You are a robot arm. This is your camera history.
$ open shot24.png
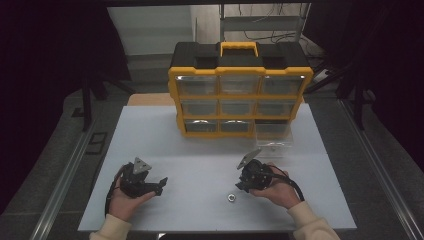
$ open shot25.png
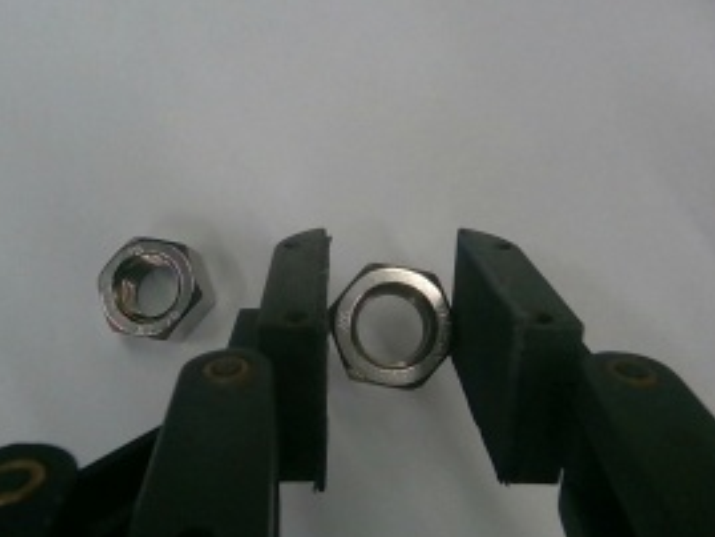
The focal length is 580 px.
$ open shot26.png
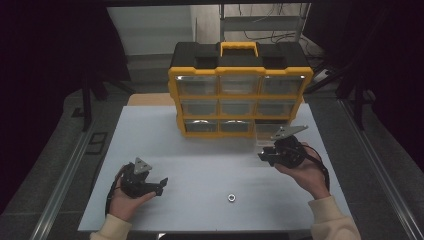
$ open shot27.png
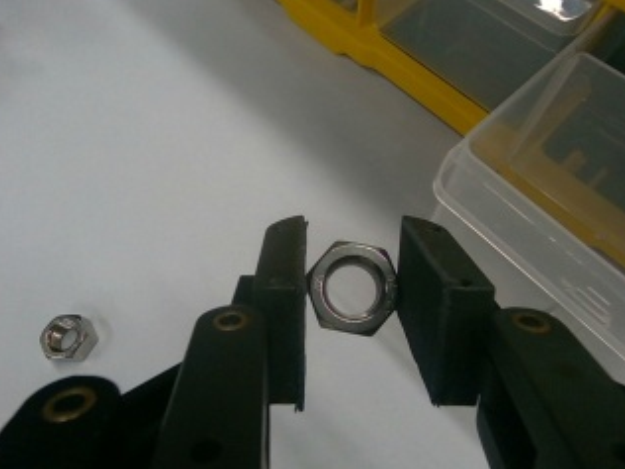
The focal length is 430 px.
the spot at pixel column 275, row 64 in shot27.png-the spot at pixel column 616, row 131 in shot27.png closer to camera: The spot at pixel column 616, row 131 in shot27.png.
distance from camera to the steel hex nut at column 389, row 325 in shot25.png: 0.111 m.
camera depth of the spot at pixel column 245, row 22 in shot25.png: 0.141 m.
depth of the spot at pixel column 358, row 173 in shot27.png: 0.252 m.
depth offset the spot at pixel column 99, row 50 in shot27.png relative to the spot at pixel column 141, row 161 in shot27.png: 0.039 m.
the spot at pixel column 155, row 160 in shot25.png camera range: 0.135 m.
